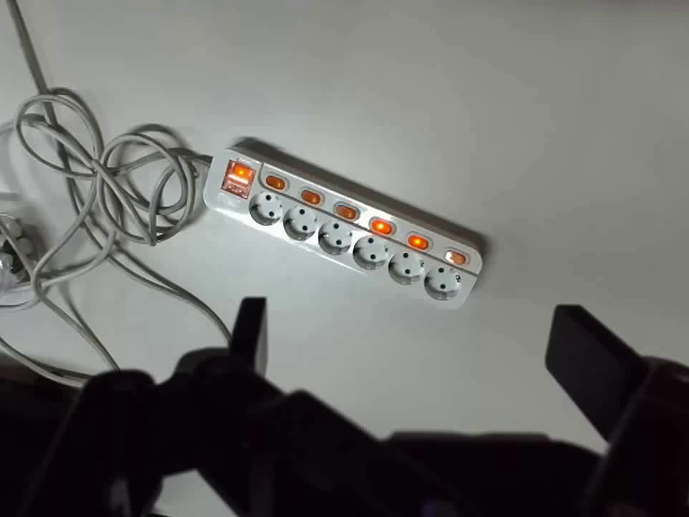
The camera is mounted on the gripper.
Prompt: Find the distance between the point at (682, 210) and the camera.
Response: Roughly 55.7 cm.

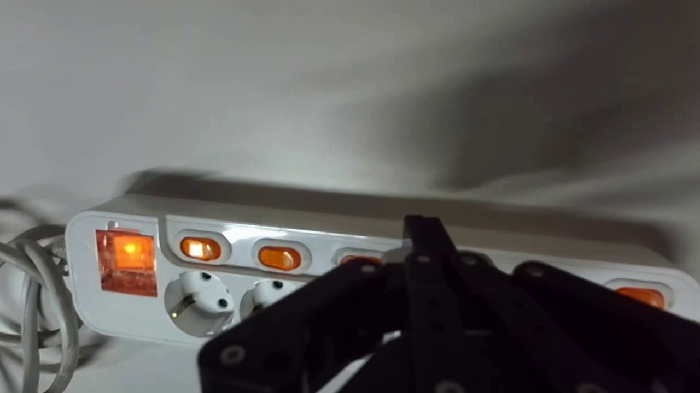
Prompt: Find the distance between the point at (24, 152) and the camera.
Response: Roughly 24.5 cm.

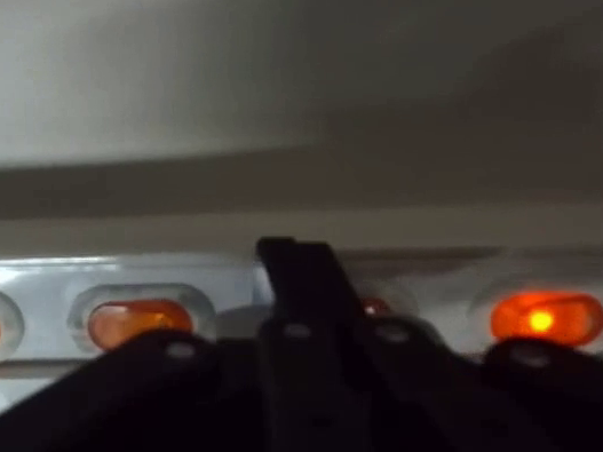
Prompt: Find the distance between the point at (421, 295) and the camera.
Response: Roughly 18.3 cm.

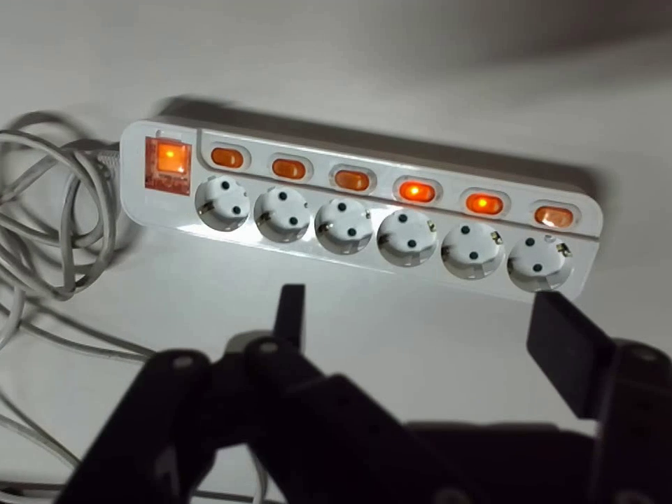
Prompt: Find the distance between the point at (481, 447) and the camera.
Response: Roughly 9.2 cm.

